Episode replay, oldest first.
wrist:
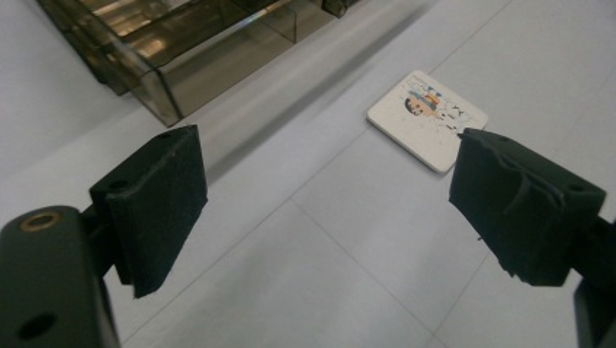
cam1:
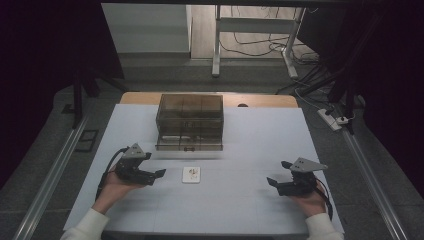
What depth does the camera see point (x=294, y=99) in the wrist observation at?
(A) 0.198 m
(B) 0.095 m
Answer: (A) 0.198 m
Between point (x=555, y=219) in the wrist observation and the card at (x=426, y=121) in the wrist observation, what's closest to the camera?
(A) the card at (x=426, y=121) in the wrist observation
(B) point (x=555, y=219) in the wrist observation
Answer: (B) point (x=555, y=219) in the wrist observation
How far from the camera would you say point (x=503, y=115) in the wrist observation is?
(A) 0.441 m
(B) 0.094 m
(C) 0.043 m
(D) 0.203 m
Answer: (D) 0.203 m
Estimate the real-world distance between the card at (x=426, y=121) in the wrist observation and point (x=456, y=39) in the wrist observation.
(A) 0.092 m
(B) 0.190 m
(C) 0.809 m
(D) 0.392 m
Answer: (A) 0.092 m
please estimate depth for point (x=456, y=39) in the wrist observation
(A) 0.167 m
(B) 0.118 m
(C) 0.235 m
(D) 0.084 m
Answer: (C) 0.235 m
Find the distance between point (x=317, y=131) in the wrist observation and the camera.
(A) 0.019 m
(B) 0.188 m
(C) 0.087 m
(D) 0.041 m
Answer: (B) 0.188 m
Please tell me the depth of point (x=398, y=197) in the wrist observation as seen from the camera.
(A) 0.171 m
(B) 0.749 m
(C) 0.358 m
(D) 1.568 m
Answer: (A) 0.171 m
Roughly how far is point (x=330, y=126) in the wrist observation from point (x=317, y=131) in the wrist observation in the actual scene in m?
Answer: 0.009 m.
